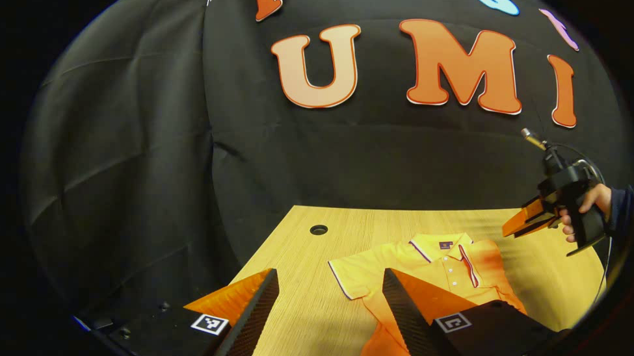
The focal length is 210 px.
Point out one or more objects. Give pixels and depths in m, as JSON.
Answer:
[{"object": "wooden table", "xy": [302, 321], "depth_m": 0.314}, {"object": "orange polo shirt", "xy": [439, 261], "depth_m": 0.407}]

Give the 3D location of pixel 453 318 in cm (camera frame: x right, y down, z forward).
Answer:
(6.4, 7.7, 6.0)

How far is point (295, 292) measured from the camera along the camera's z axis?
1.309 feet

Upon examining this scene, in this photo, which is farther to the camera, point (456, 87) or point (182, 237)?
point (182, 237)

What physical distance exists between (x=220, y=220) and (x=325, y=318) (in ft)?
2.217

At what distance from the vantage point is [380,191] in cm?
67.5

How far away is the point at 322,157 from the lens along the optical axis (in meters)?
0.697

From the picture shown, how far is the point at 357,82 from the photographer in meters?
0.558

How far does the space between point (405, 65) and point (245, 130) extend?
1.994 feet

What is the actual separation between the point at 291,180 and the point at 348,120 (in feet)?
1.069

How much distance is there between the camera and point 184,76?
0.605m

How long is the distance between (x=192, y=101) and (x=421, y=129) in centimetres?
83.0

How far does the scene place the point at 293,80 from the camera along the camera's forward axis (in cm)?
62.5

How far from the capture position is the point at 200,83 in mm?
674

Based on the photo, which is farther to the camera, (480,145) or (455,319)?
(480,145)

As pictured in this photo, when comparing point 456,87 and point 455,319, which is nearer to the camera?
point 455,319

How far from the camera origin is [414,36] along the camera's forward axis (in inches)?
16.45

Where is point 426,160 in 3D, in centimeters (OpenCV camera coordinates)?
(34.0, -6.2, 57.9)
